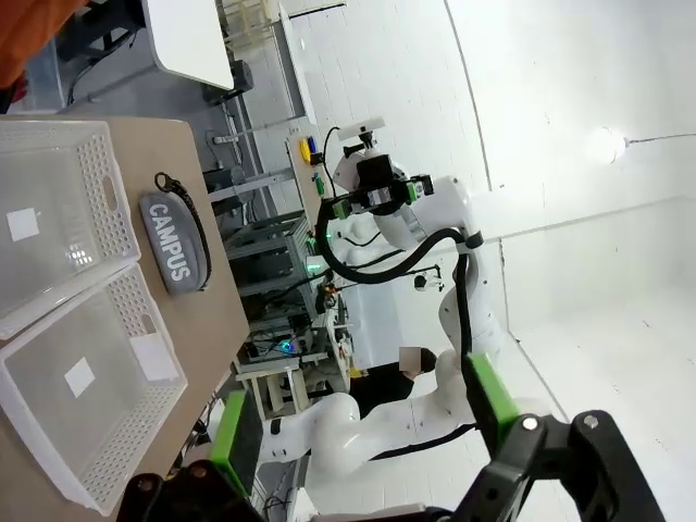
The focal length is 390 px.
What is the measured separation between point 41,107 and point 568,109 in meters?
4.255

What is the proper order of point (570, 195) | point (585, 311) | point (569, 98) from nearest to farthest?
point (569, 98) → point (570, 195) → point (585, 311)

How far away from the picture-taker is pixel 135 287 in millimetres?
524

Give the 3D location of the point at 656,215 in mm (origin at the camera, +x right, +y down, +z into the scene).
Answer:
(3584, -595, 3587)

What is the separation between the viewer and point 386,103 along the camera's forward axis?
3563mm

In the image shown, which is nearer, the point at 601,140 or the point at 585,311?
the point at 601,140

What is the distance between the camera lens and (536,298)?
4077 mm

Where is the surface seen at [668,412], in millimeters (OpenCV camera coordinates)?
(2583, 1179, 2273)

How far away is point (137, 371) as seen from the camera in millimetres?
553

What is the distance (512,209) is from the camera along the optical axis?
379.3cm

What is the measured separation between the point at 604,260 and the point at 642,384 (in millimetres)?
1632

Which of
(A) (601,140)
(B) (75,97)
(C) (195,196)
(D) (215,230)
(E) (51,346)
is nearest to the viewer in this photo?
(E) (51,346)

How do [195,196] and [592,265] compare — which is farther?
[592,265]

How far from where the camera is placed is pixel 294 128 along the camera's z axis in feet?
12.016

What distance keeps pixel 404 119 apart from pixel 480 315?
3.277m

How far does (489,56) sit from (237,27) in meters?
2.422

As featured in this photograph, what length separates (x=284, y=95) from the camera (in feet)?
11.440

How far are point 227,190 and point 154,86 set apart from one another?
0.925 m

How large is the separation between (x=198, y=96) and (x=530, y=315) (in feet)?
13.288

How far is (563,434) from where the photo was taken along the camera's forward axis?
0.295 ft

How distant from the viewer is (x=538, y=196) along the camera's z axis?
3715 mm

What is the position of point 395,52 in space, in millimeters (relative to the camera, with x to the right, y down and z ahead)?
(445, -2053, 3390)

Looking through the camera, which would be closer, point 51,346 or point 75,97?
point 51,346
